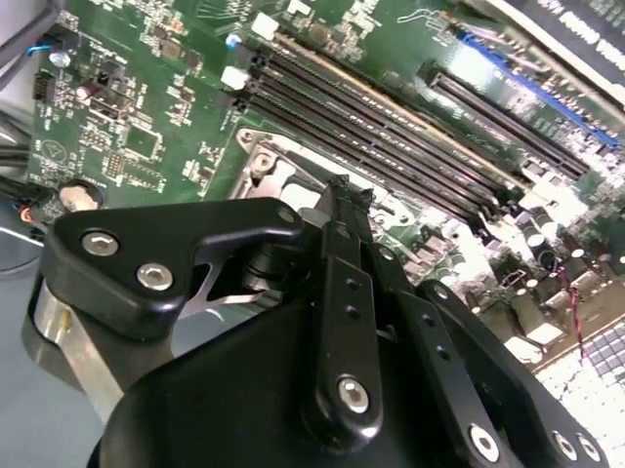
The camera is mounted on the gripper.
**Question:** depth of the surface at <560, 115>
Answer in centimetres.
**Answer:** 17.4

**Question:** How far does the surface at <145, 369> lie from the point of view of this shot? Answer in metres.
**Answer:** 0.067

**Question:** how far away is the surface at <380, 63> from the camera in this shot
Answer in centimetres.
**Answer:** 16.5

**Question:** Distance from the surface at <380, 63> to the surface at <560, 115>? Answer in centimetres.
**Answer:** 8.6

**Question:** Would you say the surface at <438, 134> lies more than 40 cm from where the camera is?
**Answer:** No

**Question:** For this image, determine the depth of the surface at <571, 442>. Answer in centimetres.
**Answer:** 7.8

